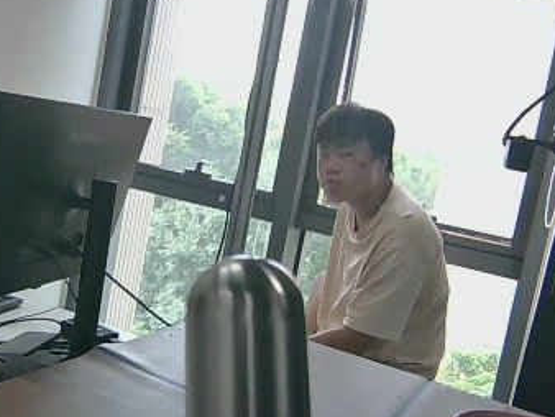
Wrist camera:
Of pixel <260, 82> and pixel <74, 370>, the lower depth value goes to pixel <74, 370>.
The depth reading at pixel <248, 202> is 1.41 metres.
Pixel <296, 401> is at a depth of 0.14 metres.
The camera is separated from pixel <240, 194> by 1.40 metres.
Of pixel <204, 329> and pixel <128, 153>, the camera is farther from pixel <128, 153>.
